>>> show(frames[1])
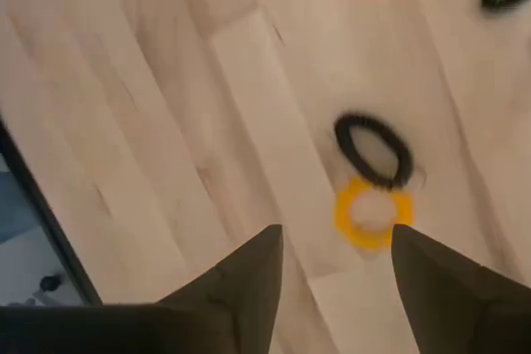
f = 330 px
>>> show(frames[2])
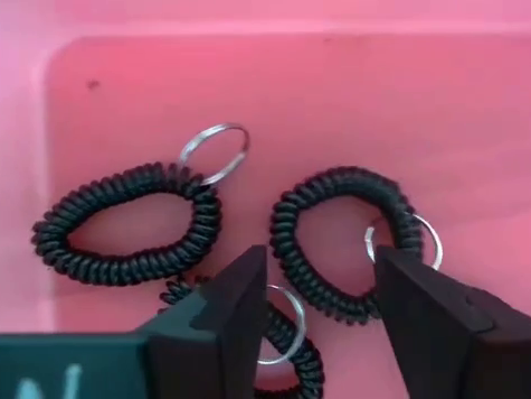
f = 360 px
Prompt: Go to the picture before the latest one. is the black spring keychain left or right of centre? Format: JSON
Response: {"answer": "right"}

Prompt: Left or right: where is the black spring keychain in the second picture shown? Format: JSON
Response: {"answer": "left"}

